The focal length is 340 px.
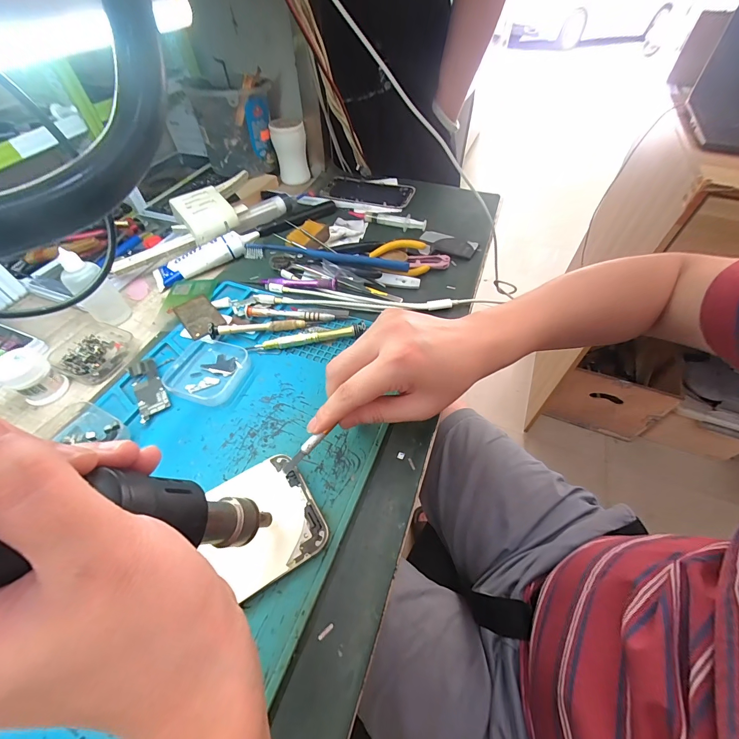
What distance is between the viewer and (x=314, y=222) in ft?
1.559

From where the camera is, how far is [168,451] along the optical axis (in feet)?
0.898

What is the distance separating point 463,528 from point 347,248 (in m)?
0.420

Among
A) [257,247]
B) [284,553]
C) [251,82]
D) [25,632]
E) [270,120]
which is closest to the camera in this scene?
[25,632]

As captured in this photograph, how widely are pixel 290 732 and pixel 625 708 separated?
227 mm

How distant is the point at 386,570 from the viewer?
8.77 inches

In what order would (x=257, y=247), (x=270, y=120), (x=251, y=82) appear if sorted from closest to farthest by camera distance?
(x=257, y=247) → (x=251, y=82) → (x=270, y=120)

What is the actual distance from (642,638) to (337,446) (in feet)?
0.835

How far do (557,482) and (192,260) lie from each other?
58.1 centimetres

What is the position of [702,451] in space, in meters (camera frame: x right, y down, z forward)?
(1.013, 0.251, 1.030)

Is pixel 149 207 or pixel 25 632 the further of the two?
pixel 149 207

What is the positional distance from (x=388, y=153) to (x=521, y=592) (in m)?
0.680

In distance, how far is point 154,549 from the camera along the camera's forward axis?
11.2 cm

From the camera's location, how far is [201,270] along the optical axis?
41.4cm

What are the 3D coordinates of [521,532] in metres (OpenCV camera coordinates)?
(0.204, 0.219, 0.453)

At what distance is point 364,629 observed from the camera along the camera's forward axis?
0.204 meters

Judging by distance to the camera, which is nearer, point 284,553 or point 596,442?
point 284,553

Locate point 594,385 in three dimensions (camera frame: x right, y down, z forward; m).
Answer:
(0.652, 0.048, 0.982)

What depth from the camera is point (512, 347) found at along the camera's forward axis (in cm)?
26.2

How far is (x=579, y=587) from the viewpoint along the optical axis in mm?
308

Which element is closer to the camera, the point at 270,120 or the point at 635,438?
the point at 270,120

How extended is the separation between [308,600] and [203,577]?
0.377 ft

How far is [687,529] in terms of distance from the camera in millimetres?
897
